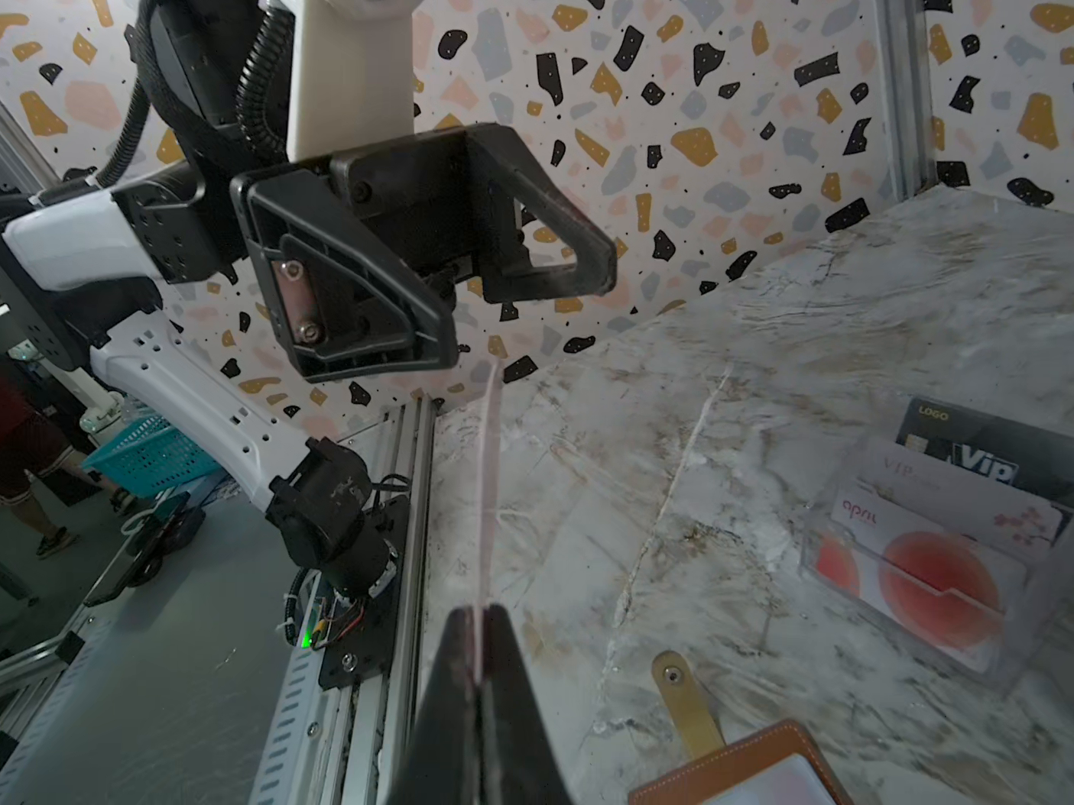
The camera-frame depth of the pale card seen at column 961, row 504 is 0.292 metres.
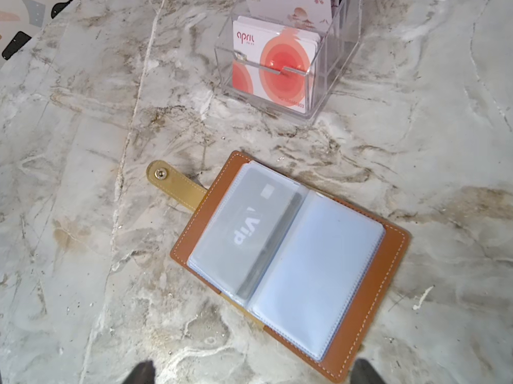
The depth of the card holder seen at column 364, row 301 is 0.225 metres.
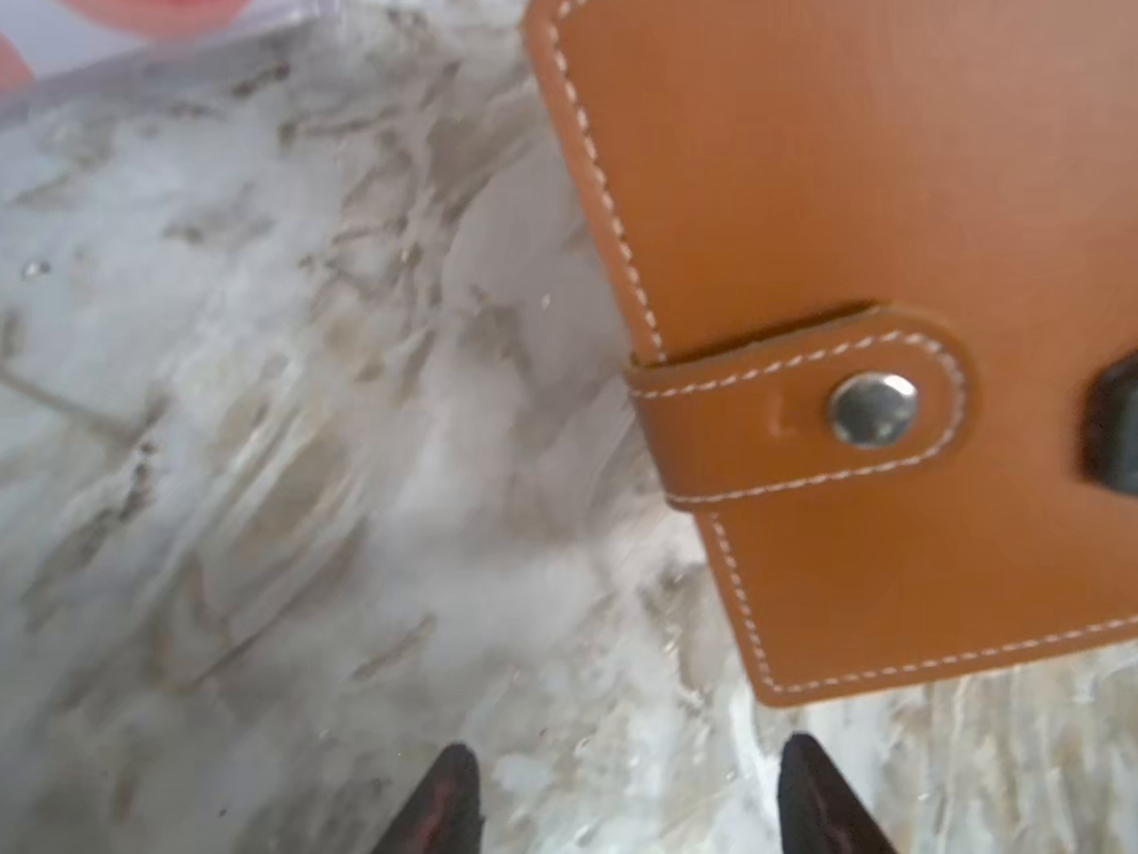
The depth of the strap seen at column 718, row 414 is 0.085 metres.
